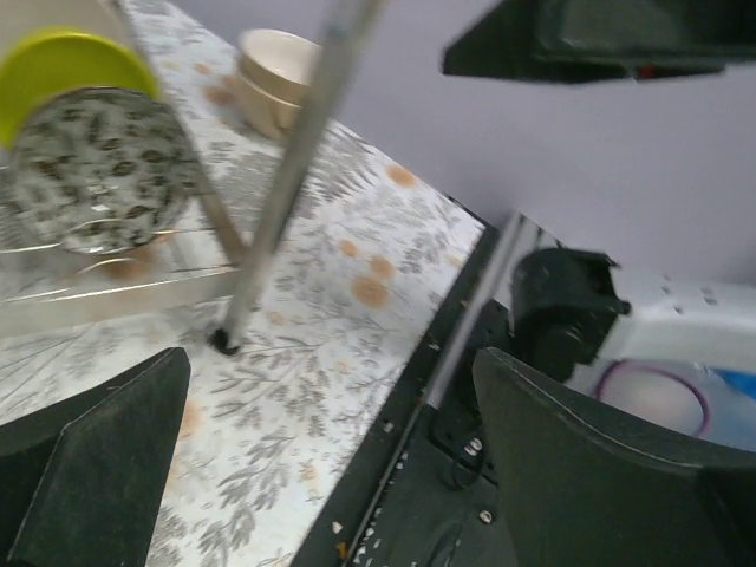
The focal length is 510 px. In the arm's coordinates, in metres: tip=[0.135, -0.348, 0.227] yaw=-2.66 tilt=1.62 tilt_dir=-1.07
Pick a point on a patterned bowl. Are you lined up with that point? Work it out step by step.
Patterned bowl: pixel (104, 170)
Where the gripper would land, going straight down: (192, 551)
Offset right in the picture ~ -0.120 m
Offset up in the picture ~ 0.222 m
Picture right, in the arm's axes = (cos(yaw), sin(yaw)) = (cos(-2.66), sin(-2.66)) = (-0.886, -0.463)
Picture up, in the arm's axes = (-sin(yaw), cos(yaw)) = (0.463, -0.886)
Move = offset right * picture right + offset up * picture up = -0.120 * (-0.886, -0.463) + 0.222 * (0.463, -0.886) = (0.209, -0.141) m
Target = tip + move = (0.135, -0.348) + (0.209, -0.141) = (0.344, -0.489) m
Length of the move = sqrt(0.209**2 + (-0.141)**2) = 0.252 m
Lined up (within 0.02 m)? 0.252 >= 0.02, so no
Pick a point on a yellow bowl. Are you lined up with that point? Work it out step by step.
Yellow bowl: pixel (65, 59)
Where the gripper would land, going straight down: (192, 551)
Offset right in the picture ~ -0.150 m
Offset up in the picture ~ 0.225 m
Picture right, in the arm's axes = (cos(yaw), sin(yaw)) = (cos(-2.66), sin(-2.66)) = (-0.886, -0.463)
Picture up, in the arm's axes = (-sin(yaw), cos(yaw)) = (0.463, -0.886)
Move = offset right * picture right + offset up * picture up = -0.150 * (-0.886, -0.463) + 0.225 * (0.463, -0.886) = (0.237, -0.130) m
Target = tip + move = (0.135, -0.348) + (0.237, -0.130) = (0.372, -0.478) m
Length of the move = sqrt(0.237**2 + (-0.130)**2) = 0.270 m
Lined up (within 0.02 m)? 0.270 >= 0.02, so no
